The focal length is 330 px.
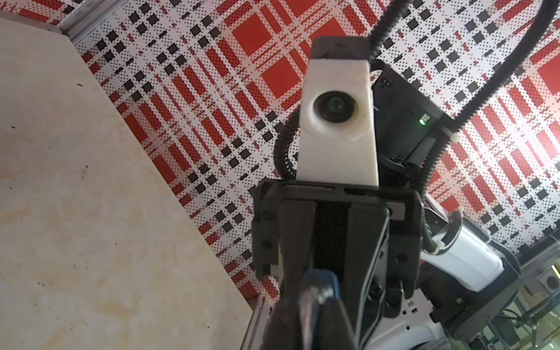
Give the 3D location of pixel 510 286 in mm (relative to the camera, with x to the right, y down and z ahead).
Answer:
(297, 131, 425)

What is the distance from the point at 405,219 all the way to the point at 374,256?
0.046 meters

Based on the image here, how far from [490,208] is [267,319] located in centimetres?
56.9

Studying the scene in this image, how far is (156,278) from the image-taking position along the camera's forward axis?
58.1cm

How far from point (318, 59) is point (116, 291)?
1.536 feet

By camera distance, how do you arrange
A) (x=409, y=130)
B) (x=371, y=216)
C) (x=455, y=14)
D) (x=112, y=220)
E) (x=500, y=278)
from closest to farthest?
(x=371, y=216) < (x=409, y=130) < (x=500, y=278) < (x=112, y=220) < (x=455, y=14)

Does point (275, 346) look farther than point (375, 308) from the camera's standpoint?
No

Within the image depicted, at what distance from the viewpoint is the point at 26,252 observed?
42.5cm

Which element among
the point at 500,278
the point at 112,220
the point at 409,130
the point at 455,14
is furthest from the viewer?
the point at 455,14

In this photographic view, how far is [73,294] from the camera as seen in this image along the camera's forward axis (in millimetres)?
449

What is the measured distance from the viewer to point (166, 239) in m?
0.659

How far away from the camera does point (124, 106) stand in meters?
0.817

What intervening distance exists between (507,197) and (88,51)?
3.409 feet

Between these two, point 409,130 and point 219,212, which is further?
point 219,212

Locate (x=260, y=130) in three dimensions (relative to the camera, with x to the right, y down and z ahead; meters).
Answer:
(-0.044, -0.101, 0.787)

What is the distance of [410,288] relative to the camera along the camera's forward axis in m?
0.202

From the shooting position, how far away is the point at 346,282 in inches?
6.07

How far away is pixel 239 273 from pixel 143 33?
0.584m

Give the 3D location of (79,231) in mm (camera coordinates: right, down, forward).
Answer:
(-277, 69, 502)

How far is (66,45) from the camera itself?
711mm

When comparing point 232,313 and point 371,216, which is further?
point 232,313

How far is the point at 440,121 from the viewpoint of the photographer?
244mm

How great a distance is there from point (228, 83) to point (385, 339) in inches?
22.51
